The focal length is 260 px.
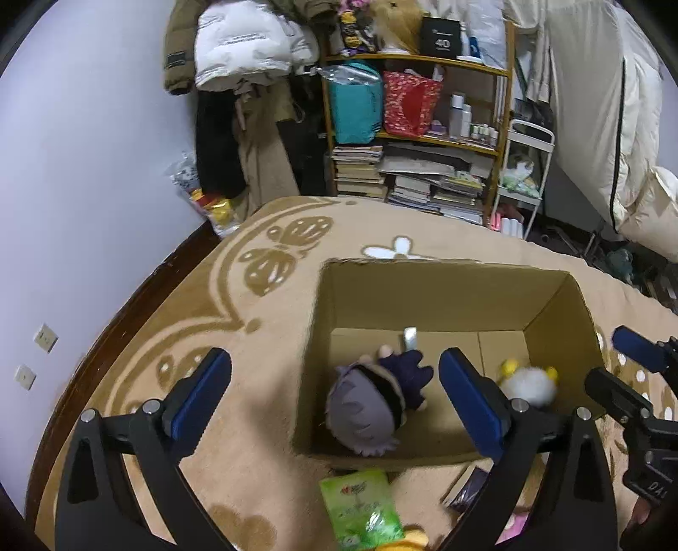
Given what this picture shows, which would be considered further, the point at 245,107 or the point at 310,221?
the point at 245,107

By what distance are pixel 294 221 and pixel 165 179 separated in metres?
0.827

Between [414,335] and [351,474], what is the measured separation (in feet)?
0.458

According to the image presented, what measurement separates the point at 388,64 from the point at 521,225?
870mm

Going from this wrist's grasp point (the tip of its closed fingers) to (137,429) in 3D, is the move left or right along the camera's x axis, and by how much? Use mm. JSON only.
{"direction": "left", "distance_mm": 59}

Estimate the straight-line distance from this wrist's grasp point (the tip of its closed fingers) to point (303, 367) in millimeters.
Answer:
30

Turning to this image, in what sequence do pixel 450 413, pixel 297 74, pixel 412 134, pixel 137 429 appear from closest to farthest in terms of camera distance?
pixel 137 429 → pixel 450 413 → pixel 297 74 → pixel 412 134

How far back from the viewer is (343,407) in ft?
0.572

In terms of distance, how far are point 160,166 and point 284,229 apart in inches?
32.79

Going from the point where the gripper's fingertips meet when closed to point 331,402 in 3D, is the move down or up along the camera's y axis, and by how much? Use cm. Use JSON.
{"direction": "down", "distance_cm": 6.0}

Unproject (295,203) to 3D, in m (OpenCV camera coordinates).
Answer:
(-0.085, -0.154, 0.532)

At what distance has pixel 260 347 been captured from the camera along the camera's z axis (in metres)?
0.286

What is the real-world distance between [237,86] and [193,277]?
2.165ft

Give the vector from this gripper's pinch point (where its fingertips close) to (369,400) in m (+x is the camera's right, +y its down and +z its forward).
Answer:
(0.025, 0.056, 0.045)

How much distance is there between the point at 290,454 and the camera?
20.1 cm

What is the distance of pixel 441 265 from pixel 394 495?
20.9 centimetres

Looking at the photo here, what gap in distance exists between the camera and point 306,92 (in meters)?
0.928

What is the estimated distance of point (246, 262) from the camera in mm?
405

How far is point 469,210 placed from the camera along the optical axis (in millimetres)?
1007

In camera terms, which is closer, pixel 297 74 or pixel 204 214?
pixel 297 74

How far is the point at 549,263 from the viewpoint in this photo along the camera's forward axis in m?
0.354

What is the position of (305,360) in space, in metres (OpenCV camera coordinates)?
(-0.018, 0.050, 0.152)

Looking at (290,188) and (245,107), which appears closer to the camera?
(245,107)

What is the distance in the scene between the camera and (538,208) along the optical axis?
102.8cm

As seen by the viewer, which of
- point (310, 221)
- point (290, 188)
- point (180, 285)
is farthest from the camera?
point (290, 188)

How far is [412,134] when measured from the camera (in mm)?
848

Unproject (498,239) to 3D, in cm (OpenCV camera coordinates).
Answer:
(29.7, -6.8, 40.6)
